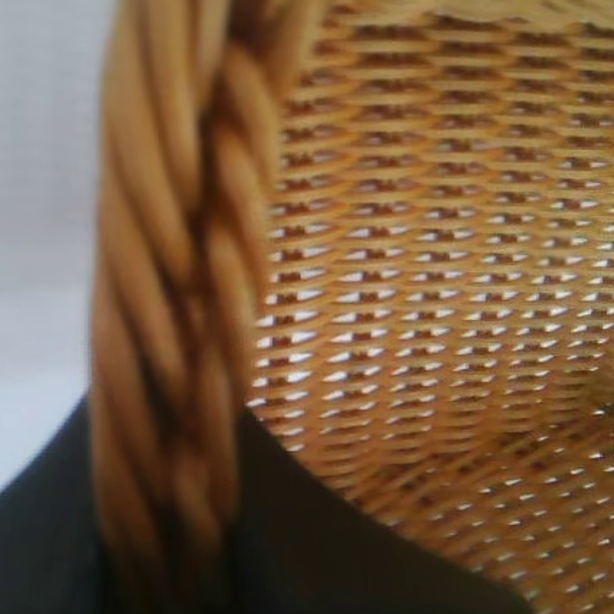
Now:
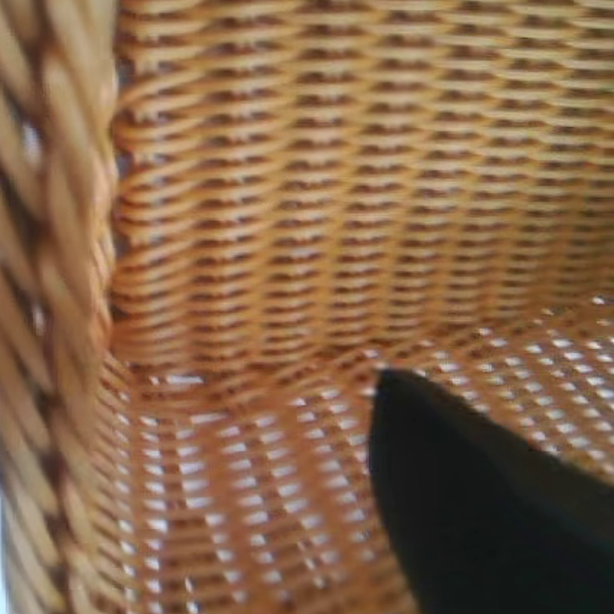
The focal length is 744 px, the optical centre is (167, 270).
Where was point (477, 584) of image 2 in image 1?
on the gripper
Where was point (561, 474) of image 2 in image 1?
on the gripper
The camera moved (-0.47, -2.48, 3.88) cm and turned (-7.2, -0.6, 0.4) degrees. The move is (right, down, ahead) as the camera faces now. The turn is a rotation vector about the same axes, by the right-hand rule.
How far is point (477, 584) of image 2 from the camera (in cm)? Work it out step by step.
In image 1: it moves with the camera, so can't triangulate
Estimated depth ~ 9.1 cm
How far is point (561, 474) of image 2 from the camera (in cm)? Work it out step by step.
In image 1: it moves with the camera, so can't triangulate
Estimated depth ~ 8.5 cm
